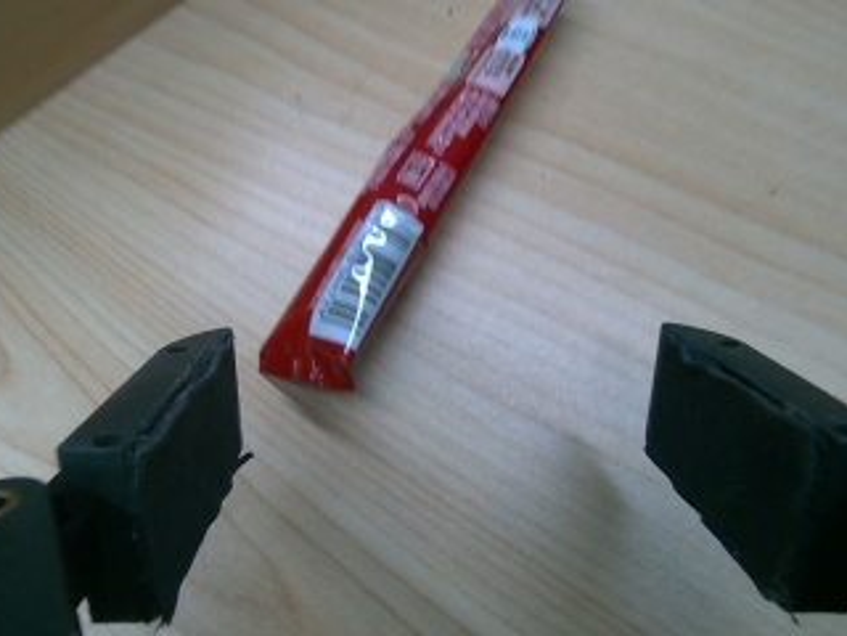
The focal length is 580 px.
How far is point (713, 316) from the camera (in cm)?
13.0
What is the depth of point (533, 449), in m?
0.116
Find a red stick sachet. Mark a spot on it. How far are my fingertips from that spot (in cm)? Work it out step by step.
Where the fingertips would meet: pixel (441, 351), depth ≈ 11.2 cm
Red stick sachet: pixel (371, 258), depth ≈ 12.0 cm
Ahead = object depth - fingertip depth = 12.0 - 11.2 = 0.8 cm
Right of the fingertips ≈ -1.4 cm
Down from the fingertips ≈ -1.9 cm
Distance = sqrt(ahead^2 + right^2 + down^2) = sqrt(0.8^2 + (-1.4)^2 + (-1.9)^2) = 2.5 cm
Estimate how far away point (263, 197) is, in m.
0.147
